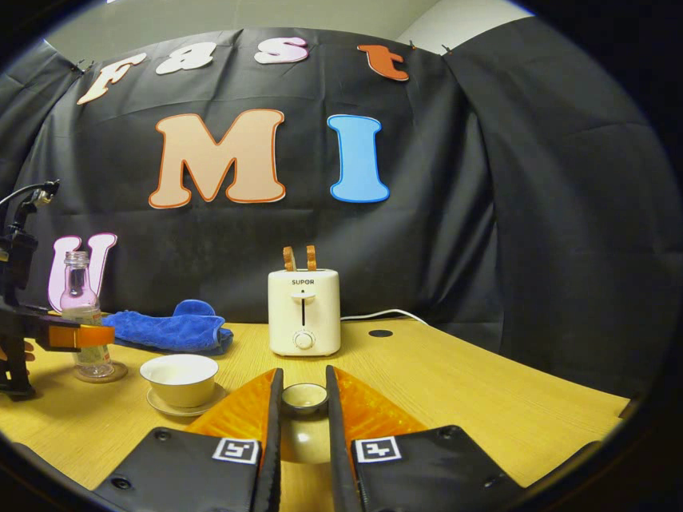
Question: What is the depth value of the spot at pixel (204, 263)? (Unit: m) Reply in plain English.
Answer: Somewhere near 0.622 m.

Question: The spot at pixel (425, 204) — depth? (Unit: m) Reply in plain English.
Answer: It's roughly 0.691 m from the lens.

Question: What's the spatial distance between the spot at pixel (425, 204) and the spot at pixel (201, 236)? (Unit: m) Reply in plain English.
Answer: I'd say 0.627 m.

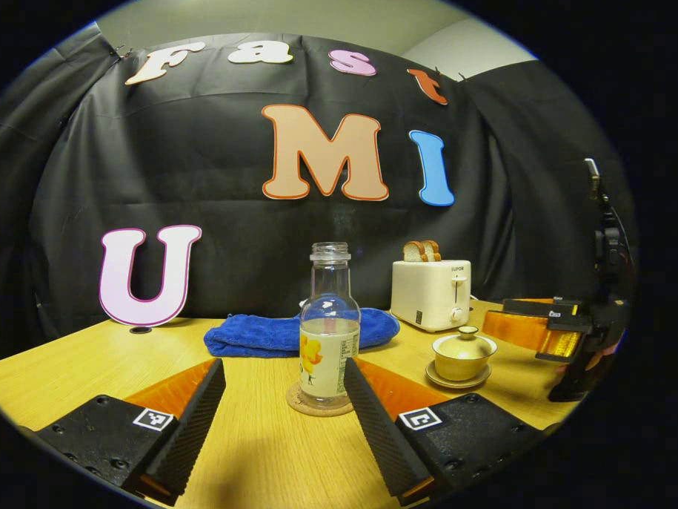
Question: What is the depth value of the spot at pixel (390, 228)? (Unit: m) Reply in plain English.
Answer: Somewhere near 0.662 m.

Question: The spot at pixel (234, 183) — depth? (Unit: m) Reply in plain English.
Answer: It's roughly 0.532 m from the lens.

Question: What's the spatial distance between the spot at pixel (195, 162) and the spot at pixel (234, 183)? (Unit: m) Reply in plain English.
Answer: I'd say 0.131 m.

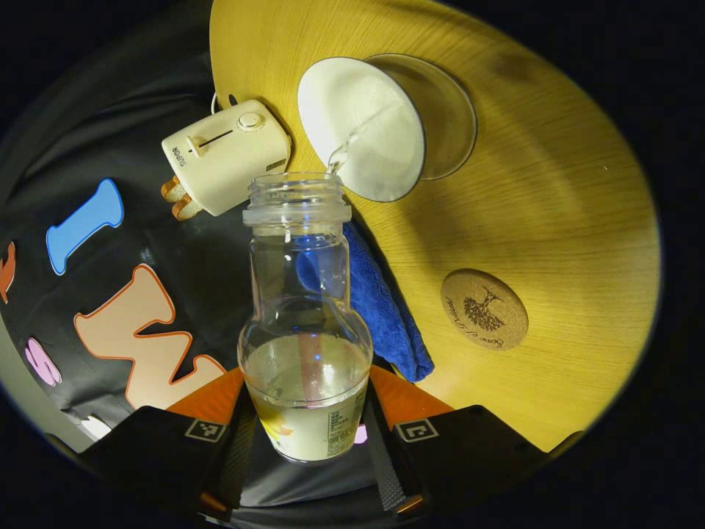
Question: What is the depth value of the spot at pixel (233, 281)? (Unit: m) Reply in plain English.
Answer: Somewhere near 0.439 m.

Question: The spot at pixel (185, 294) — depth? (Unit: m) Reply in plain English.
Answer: It's roughly 0.395 m from the lens.

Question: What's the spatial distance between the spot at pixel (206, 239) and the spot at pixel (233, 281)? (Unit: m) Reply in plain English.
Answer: I'd say 0.117 m.

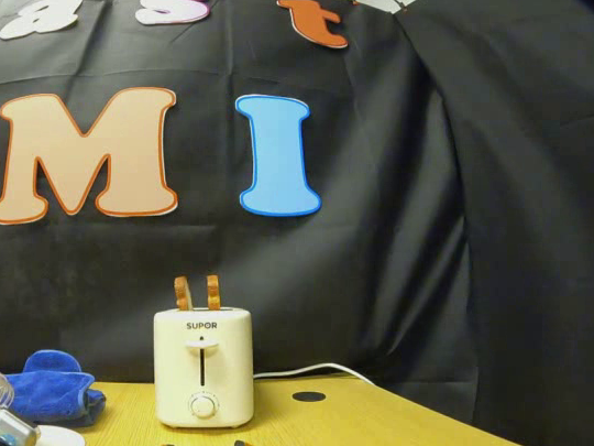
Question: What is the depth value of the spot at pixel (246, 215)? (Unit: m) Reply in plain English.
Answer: Somewhere near 0.701 m.

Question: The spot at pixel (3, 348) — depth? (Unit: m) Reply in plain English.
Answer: It's roughly 0.486 m from the lens.

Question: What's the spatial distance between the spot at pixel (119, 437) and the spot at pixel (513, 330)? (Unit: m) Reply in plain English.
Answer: I'd say 0.687 m.

